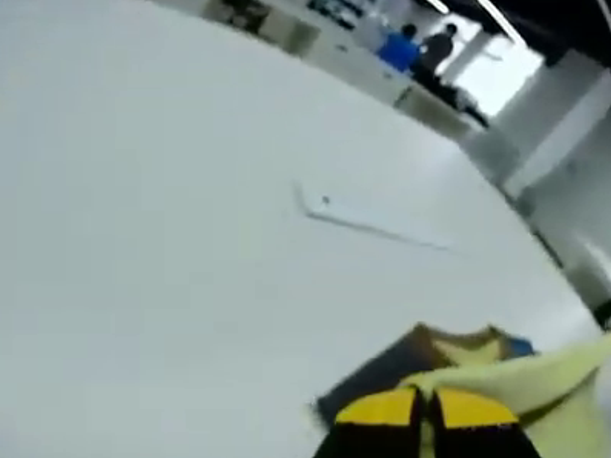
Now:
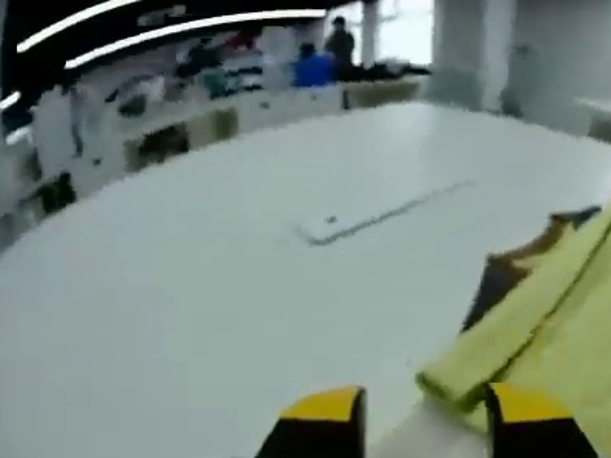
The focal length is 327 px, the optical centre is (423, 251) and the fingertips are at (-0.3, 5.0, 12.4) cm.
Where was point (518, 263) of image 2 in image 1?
[439, 345]
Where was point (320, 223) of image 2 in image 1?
[317, 196]
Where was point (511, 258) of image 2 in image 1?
[435, 337]
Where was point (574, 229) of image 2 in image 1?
[503, 350]
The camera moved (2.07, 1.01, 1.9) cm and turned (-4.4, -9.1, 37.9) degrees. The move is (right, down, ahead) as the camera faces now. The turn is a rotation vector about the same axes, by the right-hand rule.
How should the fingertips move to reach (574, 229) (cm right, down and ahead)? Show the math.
Same point in image 1: (503, 350)
Lens distortion: too large to triangulate
Estimated depth ≈ 28.1 cm
Right of the camera ≈ 14.1 cm
Down from the camera ≈ -2.0 cm
Offset = (right, down, depth) - fingertips = (14.1, -2.0, 28.1) - (-0.3, 5.0, 12.4) = (14.4, -7.0, 15.7) cm
Would the fingertips close on that exact spot? no
